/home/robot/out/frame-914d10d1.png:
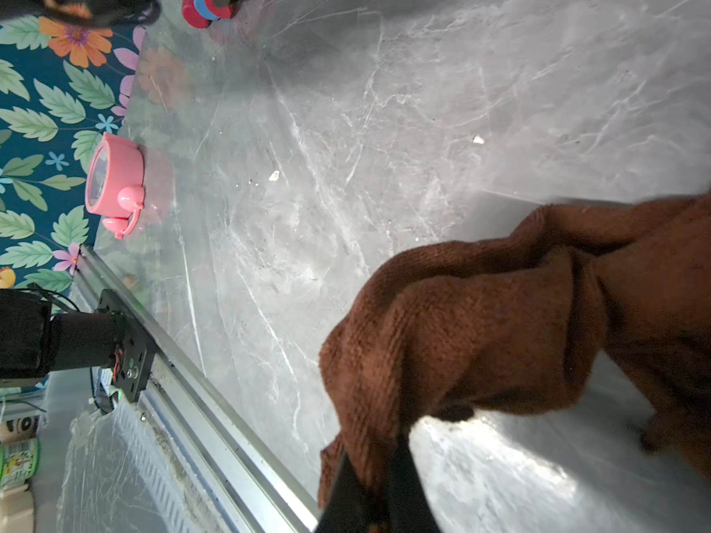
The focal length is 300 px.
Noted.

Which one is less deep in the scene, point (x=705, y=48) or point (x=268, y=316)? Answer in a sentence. In the comparison between point (x=705, y=48) and point (x=268, y=316), the closer to the camera is point (x=705, y=48).
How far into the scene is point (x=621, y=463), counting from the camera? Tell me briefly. Point (x=621, y=463) lies at roughly 11.4 cm from the camera.
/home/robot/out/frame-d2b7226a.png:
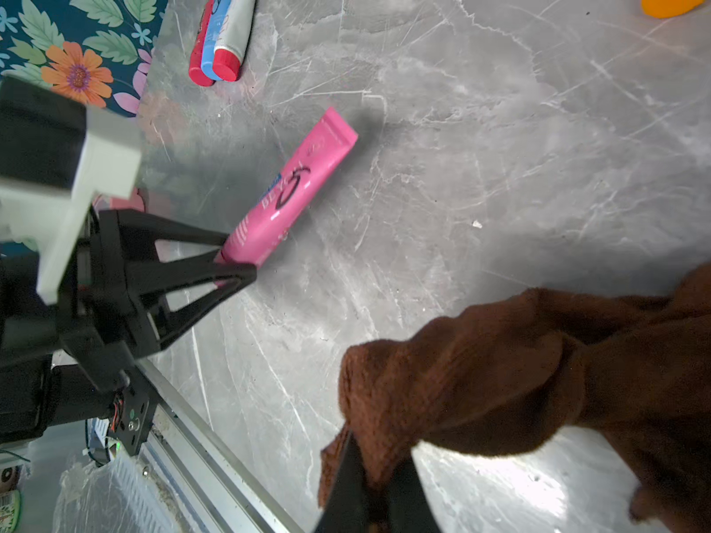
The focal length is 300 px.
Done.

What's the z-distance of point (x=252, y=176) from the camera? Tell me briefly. The depth of point (x=252, y=176) is 32.6 cm.
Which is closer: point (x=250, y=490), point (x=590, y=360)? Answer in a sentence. Weighing point (x=250, y=490) against point (x=590, y=360) for camera distance, the nearer is point (x=590, y=360).
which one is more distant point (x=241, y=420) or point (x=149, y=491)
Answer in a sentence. Of the pair point (x=241, y=420) and point (x=149, y=491), the one farther out is point (x=149, y=491).
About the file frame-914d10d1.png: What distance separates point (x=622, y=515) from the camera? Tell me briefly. From the lens, point (x=622, y=515) is about 11.3 cm away.
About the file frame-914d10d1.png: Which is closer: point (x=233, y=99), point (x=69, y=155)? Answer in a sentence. Comparing how far point (x=233, y=99) and point (x=69, y=155) are from the camera, the nearer is point (x=233, y=99).
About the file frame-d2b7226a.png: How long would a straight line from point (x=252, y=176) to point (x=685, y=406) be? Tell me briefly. From point (x=252, y=176) to point (x=685, y=406) it is 35.1 cm.
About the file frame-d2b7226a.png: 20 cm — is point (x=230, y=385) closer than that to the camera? No
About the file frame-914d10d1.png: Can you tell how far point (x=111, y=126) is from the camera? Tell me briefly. Point (x=111, y=126) appears at a camera distance of 61.2 cm.
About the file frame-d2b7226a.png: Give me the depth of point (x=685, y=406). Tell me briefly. The depth at point (x=685, y=406) is 11.3 cm.
